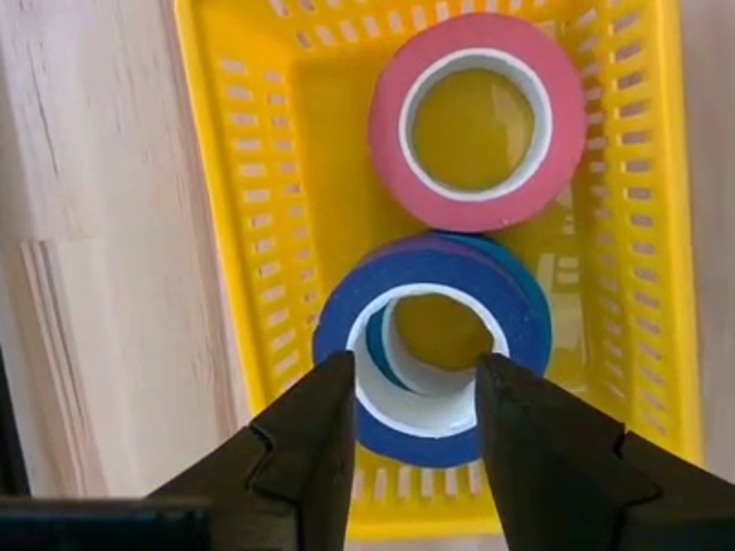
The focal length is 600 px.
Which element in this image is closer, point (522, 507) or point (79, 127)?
point (522, 507)

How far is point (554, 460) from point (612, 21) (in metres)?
0.12

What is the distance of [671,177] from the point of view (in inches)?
5.29

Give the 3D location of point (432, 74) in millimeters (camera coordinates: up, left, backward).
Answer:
(57, -18, -168)

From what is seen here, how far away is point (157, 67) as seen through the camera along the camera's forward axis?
205mm

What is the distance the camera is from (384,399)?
16.3 centimetres

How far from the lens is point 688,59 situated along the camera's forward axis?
181 millimetres

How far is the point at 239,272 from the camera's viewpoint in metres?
0.15

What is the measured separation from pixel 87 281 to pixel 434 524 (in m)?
0.15

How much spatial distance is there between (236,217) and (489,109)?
0.09m

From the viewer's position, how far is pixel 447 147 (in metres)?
0.19

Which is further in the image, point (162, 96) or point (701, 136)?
point (162, 96)

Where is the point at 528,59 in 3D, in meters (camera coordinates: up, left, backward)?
(0.058, -0.044, -0.162)

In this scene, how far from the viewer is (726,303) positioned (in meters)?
0.19

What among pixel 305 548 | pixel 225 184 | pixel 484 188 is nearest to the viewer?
pixel 305 548

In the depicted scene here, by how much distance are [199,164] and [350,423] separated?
0.14 m

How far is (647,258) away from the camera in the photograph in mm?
150
